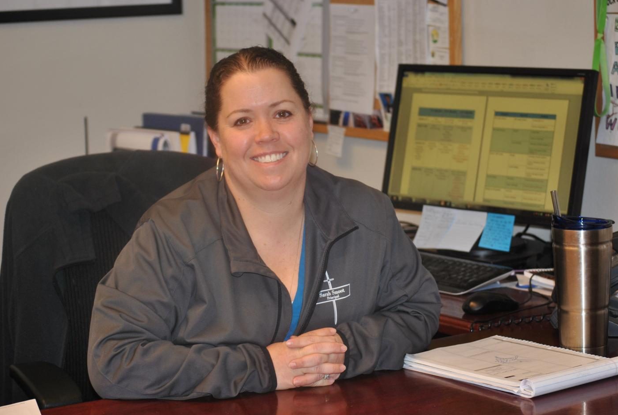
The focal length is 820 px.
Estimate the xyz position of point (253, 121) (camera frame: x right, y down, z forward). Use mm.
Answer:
(-101, -158, 1499)

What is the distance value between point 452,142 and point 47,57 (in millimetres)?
1666

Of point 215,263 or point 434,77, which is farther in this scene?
point 434,77

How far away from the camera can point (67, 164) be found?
1711 mm

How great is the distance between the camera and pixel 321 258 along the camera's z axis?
4.91ft

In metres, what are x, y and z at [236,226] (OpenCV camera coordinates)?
(-0.13, 0.03, 1.45)

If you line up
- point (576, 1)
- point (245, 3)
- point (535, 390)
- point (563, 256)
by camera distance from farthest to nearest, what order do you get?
1. point (245, 3)
2. point (576, 1)
3. point (563, 256)
4. point (535, 390)

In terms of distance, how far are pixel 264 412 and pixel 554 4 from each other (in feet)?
4.50

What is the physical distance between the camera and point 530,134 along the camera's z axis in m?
1.99

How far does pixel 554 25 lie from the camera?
2.07 meters

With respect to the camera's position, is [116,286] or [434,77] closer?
[116,286]

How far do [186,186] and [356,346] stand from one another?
451 millimetres

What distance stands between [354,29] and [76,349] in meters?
1.38

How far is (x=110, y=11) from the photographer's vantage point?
3.05m

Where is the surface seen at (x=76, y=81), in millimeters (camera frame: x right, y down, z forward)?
(-880, -476, 3100)

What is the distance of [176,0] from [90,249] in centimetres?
174

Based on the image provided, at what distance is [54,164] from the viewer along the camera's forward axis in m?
1.70

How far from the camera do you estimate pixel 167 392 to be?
4.11 feet

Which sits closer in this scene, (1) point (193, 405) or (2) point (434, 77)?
(1) point (193, 405)

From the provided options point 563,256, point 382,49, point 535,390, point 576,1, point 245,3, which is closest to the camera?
point 535,390

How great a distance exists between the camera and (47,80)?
304 cm

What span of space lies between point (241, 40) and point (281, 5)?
0.26 m

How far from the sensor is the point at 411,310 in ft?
4.97
